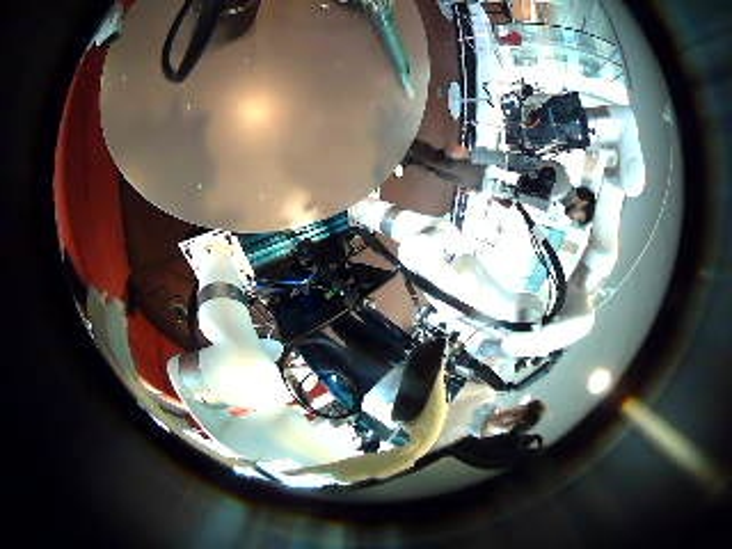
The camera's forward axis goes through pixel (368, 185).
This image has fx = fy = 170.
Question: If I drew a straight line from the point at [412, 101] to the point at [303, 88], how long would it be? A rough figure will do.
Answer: About 35 centimeters.

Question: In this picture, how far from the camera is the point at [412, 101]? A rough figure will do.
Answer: About 50 centimeters.

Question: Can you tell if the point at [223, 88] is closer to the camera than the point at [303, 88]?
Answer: Yep.

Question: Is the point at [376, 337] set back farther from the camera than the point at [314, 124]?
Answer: Yep.

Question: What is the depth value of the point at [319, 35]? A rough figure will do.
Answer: About 26 centimeters.

